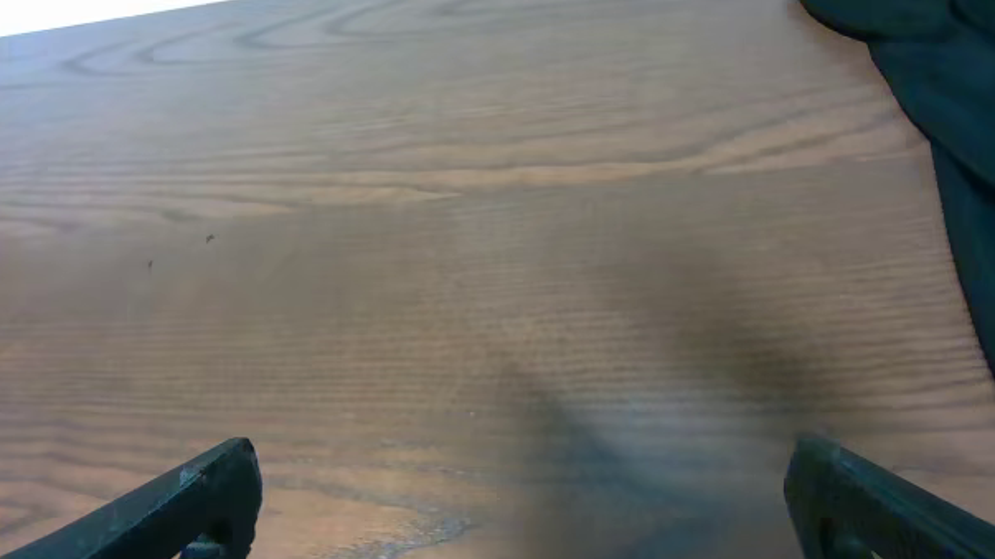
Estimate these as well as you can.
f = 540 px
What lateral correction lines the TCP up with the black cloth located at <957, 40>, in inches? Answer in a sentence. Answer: Centering the tool tip on the black cloth located at <957, 40> calls for a sideways translation of 9.8 in to the right.
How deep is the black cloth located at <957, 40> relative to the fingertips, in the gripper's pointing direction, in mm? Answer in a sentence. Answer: Only counting the approach direction, the black cloth located at <957, 40> is forward of the fingertip plane by 264 mm.
